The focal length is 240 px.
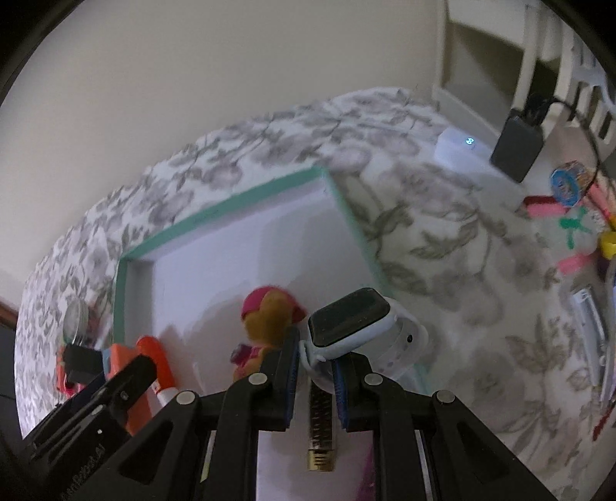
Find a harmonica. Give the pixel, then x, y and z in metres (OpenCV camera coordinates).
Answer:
(322, 431), at (0.006, 0.092, 0.114)

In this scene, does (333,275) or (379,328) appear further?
(333,275)

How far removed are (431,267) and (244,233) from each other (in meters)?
0.163

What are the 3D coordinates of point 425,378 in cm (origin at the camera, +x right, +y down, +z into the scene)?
(7.5, 7.1, 13.3)

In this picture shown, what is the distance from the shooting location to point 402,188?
20.6 cm

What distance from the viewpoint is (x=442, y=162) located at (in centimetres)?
21.5

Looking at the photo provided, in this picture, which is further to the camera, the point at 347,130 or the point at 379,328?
the point at 347,130

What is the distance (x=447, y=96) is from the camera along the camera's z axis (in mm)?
293

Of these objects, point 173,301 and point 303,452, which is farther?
point 173,301

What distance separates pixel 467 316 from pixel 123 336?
29.6 centimetres

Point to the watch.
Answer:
[350, 320]

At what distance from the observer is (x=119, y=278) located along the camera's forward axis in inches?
7.25

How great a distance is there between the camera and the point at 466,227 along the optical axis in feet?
0.588

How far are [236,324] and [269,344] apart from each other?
2.10 inches

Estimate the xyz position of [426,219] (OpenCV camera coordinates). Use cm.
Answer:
(10.0, -4.7, 18.9)

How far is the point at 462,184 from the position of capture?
0.656 ft

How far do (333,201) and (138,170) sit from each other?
1.281ft

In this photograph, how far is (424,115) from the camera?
26.5 cm

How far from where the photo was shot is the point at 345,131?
0.258m
